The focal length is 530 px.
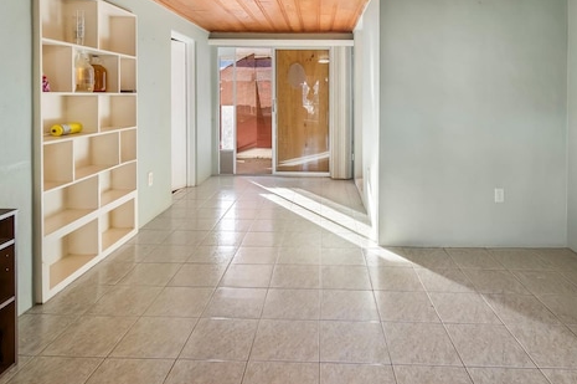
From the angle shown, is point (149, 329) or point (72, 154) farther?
point (72, 154)

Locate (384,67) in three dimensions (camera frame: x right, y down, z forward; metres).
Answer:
(0.78, -1.02, 4.33)

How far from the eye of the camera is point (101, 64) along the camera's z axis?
4.08m

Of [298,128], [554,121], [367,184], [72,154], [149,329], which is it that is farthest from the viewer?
[298,128]

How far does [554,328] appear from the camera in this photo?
2.93m

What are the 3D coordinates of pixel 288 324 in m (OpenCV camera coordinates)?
(0.00, 0.72, 2.92)

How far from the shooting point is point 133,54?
444 cm

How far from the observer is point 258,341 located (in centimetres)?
272

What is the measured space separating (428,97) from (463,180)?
74cm

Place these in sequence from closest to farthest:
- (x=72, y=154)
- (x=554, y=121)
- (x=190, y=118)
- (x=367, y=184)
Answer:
(x=72, y=154), (x=554, y=121), (x=367, y=184), (x=190, y=118)

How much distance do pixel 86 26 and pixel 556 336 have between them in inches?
138

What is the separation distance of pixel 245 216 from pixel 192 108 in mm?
2392

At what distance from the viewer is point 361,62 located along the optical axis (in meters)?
6.70

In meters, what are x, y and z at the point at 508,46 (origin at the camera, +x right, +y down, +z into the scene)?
(1.75, -1.16, 4.29)

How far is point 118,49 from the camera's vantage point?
441cm

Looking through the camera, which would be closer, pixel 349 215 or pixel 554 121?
pixel 554 121

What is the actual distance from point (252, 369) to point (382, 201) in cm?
240

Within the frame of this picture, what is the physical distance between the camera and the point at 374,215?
191 inches

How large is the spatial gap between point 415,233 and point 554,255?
1047 mm

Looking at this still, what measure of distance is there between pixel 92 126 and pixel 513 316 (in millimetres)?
3015

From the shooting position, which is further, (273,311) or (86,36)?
(86,36)

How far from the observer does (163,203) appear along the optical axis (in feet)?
18.9

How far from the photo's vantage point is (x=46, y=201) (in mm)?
3497
